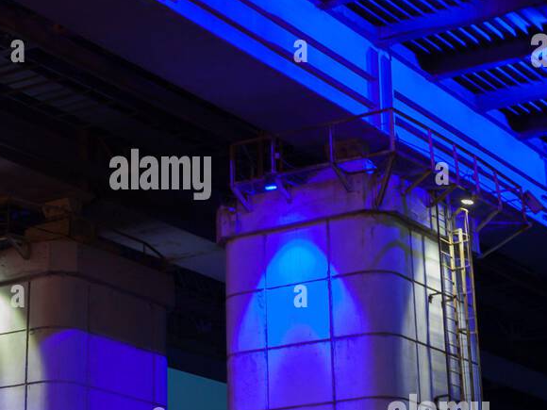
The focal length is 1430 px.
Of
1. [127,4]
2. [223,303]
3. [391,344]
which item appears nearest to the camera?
[127,4]

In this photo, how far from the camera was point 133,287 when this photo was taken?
33.1 metres

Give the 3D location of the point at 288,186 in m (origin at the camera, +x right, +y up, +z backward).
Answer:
(0.28, 0.37, -28.01)

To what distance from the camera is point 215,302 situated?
4325 cm

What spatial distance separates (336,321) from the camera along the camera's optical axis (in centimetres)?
2592

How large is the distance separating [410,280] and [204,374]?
24.3 m

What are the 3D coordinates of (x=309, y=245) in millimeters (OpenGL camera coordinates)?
(670, -754, -26708)

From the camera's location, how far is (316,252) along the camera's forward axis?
87.2 feet

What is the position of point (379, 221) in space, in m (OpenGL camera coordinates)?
(1.93, -0.29, -26.39)

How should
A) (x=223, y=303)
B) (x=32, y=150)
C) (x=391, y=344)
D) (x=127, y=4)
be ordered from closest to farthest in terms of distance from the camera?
(x=127, y=4) < (x=391, y=344) < (x=32, y=150) < (x=223, y=303)

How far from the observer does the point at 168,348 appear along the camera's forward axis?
45.5 m

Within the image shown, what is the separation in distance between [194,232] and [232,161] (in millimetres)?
6343

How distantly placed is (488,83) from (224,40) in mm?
8750

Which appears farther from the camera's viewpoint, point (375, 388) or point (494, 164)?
point (494, 164)

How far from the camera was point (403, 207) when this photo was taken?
26.7 meters

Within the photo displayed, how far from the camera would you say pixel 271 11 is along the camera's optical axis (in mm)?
24182

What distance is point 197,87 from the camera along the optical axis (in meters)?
24.9

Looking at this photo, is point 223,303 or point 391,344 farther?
point 223,303

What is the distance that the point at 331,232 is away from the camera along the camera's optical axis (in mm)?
26601

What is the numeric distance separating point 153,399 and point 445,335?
841cm

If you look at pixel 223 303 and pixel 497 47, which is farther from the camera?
pixel 223 303

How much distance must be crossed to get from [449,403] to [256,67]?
288 inches

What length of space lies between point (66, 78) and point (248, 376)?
22.3 ft
